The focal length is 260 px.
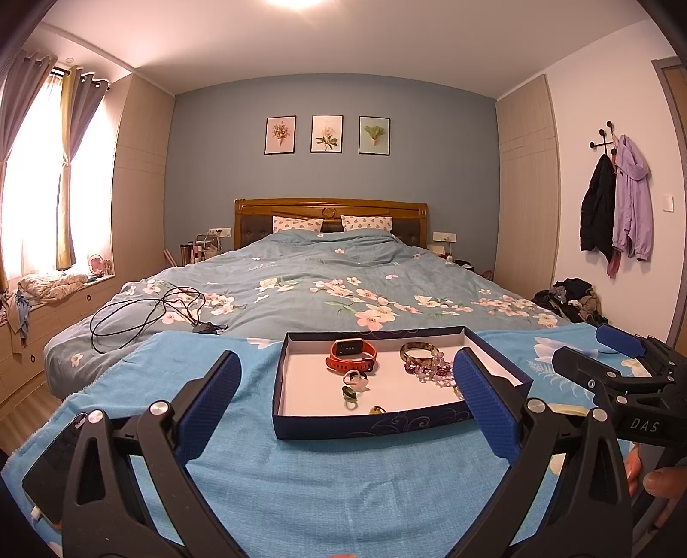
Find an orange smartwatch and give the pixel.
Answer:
(351, 356)

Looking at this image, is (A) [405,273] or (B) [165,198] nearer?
(A) [405,273]

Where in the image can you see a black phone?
(51, 468)

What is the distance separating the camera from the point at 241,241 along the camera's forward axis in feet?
7.649

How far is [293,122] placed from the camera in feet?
7.190

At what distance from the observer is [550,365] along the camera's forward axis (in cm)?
31.1

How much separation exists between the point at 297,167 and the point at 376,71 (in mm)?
1285

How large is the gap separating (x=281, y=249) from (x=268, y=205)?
2.433 feet

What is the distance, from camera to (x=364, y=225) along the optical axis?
7.168 feet

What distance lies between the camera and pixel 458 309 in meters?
0.867

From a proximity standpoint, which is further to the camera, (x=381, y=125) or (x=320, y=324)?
(x=381, y=125)

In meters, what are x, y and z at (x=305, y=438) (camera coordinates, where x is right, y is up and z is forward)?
(-0.038, -0.153, 0.214)

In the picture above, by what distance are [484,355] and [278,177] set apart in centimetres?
237.9

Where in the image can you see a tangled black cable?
[146, 314]

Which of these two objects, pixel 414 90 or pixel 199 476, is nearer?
pixel 199 476

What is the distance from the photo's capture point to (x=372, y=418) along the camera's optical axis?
0.708ft

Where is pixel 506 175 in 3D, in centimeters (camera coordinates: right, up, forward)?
(164.2, 104.2, 221.1)

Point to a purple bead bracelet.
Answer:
(430, 369)

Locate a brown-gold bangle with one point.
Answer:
(418, 350)

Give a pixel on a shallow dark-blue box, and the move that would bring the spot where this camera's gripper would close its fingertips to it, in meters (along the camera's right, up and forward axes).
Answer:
[344,427], offset (-0.002, -0.104, 0.084)

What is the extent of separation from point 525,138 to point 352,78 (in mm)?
1782

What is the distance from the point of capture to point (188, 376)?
283mm

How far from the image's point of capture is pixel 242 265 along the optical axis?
128.3cm
